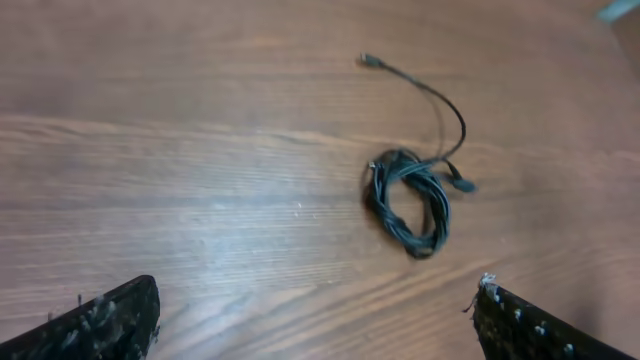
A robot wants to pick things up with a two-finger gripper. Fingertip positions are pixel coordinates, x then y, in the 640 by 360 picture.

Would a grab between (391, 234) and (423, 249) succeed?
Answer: No

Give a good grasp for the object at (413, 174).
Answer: [[353, 204], [401, 212]]

